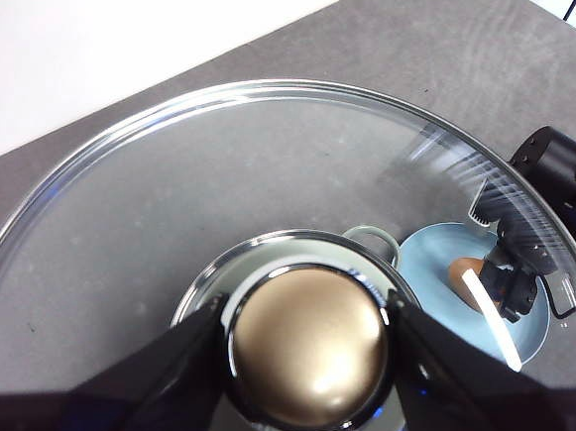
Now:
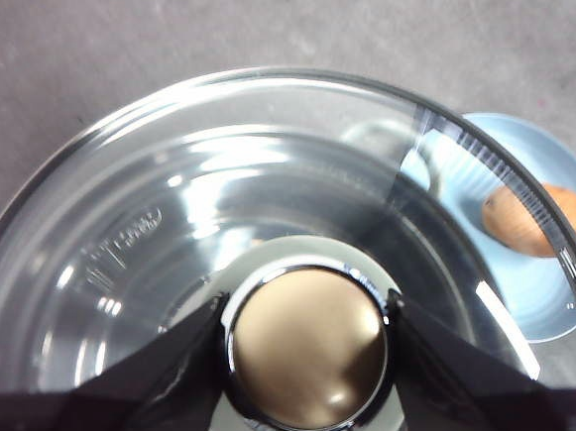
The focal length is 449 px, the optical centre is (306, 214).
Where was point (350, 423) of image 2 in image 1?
moved
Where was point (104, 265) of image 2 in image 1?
hidden
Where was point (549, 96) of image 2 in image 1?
hidden
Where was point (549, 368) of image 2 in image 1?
hidden
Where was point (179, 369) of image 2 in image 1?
on the gripper
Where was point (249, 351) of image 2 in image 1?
moved
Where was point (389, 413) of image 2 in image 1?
moved
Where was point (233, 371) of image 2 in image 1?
moved
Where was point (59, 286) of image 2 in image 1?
hidden
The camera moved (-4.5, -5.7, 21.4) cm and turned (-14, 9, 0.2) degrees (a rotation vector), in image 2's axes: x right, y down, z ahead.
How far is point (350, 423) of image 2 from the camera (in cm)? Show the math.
Same point in image 1: it moved, so can't triangulate
Depth ≈ 9.9 cm
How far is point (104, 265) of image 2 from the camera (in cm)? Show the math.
Same point in image 1: hidden, so can't triangulate
Depth ≈ 17.0 cm
